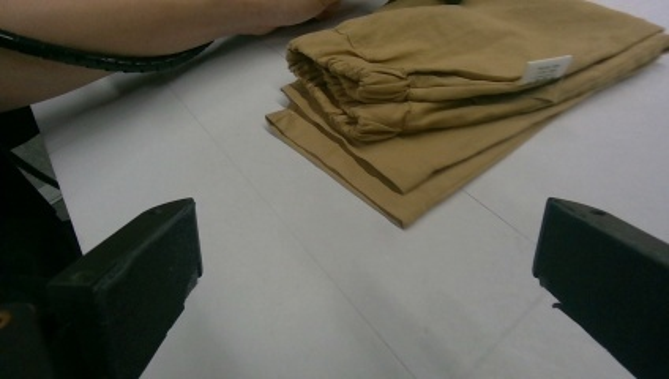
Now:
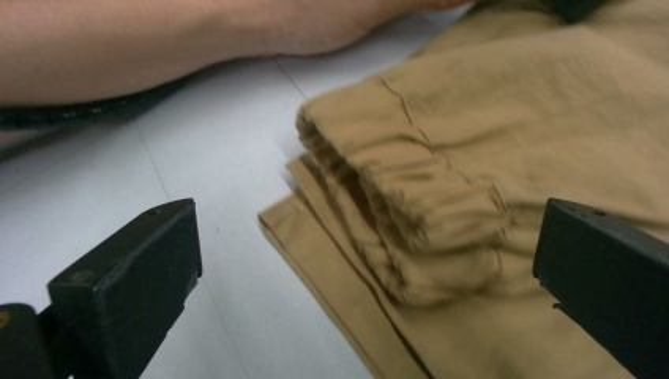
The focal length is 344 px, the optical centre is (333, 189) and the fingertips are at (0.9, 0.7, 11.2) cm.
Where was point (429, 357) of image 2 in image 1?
[378, 164]
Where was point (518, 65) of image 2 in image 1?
[414, 19]
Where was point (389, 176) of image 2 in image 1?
[341, 62]
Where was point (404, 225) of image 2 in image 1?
[352, 88]
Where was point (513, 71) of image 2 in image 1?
[412, 22]
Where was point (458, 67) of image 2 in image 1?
[379, 20]
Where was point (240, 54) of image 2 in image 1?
[243, 25]
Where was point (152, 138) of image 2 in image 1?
[184, 95]
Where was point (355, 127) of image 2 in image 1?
[321, 47]
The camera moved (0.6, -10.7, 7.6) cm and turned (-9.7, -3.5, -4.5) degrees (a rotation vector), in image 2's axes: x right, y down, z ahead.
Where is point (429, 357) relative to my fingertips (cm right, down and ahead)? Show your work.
Match in image 1: (378, 164)
Lens distortion: small
Without the rotation = (378, 164) rotated by (9.7, 3.5, 4.5) degrees = (405, 108)
Disparity in y = 108 − 357 = -249 px
Pixels from centre = 108 − 189 = -81 px
Depth = (focal length × move down − pixels from centre × move ahead) / disparity = (344 × (-10.7) − (-81) × 7.6) / (-249) = (-3680.8 − (-615.6)) / (-249) = -3065.2 / (-249) = 12.3 cm
Right of the camera = (x − centre x) × depth / focal length = (429 − 333) × 12.3 / 344 = 3.4 cm
Down from the camera = (y − centre y) × depth / focal length = (357 − 189) × 12.3 / 344 = 6.0 cm
Offset = (right, down, depth) − fingertips = (3.4, 6.0, 12.3) − (0.9, 0.7, 11.2) = (2.5, 5.3, 1.1) cm
If I closed now, would that point be between the fingertips? no
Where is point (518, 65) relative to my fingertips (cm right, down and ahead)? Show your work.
Match in image 1: (414, 19)
Lens distortion: small
Without the rotation = (414, 19) rotated by (9.7, 3.5, 4.5) degrees = (464, -56)
Disparity in y = -56 − 65 = -121 px
Pixels from centre = -56 − 189 = -245 px
Depth = (focal length × move down − pixels from centre × move ahead) / disparity = (344 × (-10.7) − (-245) × 7.6) / (-121) = (-3680.8 − (-1862)) / (-121) = -1818.8 / (-121) = 15.0 cm
Right of the camera = (x − centre x) × depth / focal length = (518 − 333) × 15.0 / 344 = 8.1 cm
Down from the camera = (y − centre y) × depth / focal length = (65 − 189) × 15.0 / 344 = -5.4 cm
Offset = (right, down, depth) − fingertips = (8.1, -5.4, 15.0) − (0.9, 0.7, 11.2) = (7.2, -6.1, 3.8) cm
If I closed now, would that point be between the fingertips? no
